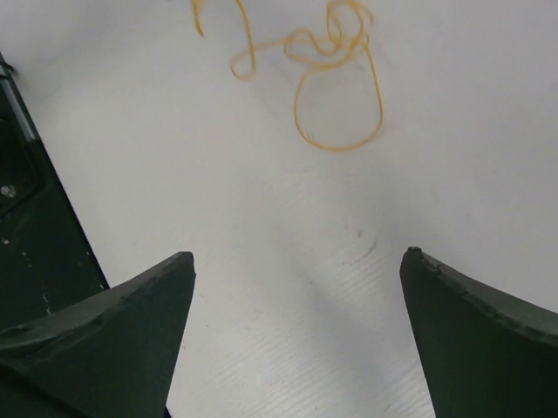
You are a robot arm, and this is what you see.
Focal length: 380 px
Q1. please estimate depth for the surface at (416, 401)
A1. 28.5 centimetres

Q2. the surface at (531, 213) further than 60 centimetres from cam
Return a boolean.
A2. false

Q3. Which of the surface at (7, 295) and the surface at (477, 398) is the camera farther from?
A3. the surface at (7, 295)

